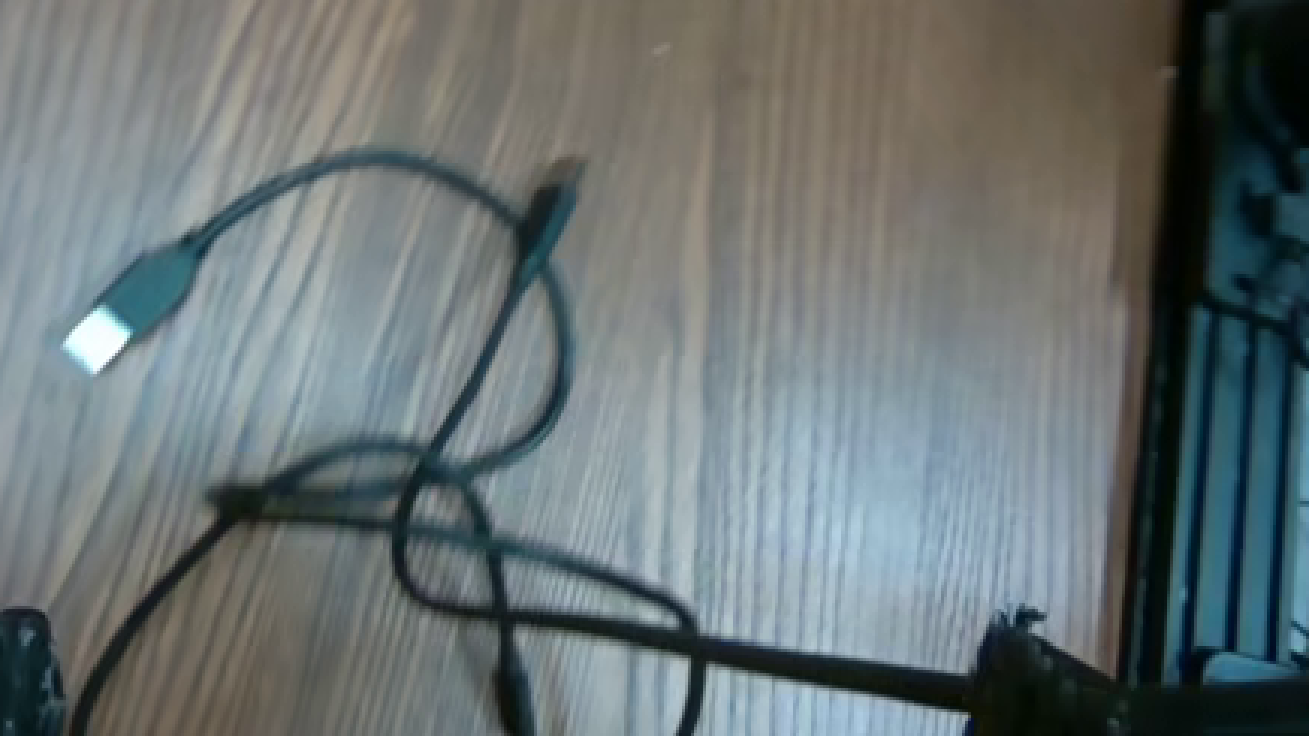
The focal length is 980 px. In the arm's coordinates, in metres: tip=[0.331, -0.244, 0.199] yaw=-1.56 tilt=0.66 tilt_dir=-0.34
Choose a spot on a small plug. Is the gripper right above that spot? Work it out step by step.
Small plug: pixel (143, 300)
Spot straight below the gripper: (344, 536)
Offset right in the image ≈ -0.060 m
Offset up in the image ≈ 0.067 m
Image right, in the arm's axes = (cos(yaw), sin(yaw)) = (cos(-1.56), sin(-1.56)) = (0.011, -1.000)
Image up, in the arm's axes = (-sin(yaw), cos(yaw)) = (1.000, 0.011)
Move = offset right * image right + offset up * image up = -0.060 * (0.011, -1.000) + 0.067 * (1.000, 0.011) = (0.066, 0.061) m
New position = tip + move = (0.331, -0.244) + (0.066, 0.061) = (0.397, -0.183) m
Length of the move = sqrt(0.066^2 + 0.061^2) = 0.090 m
Lined up (within 0.02 m)? 0.090 >= 0.02, so no
